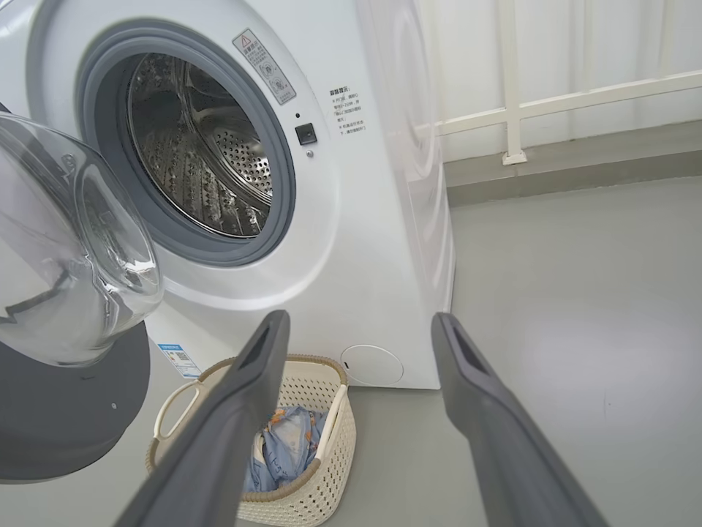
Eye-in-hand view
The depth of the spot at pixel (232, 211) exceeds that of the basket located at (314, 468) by 255 millimeters.
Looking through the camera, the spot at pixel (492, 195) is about 1124 millimeters away.
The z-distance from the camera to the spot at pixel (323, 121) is 400 millimeters.
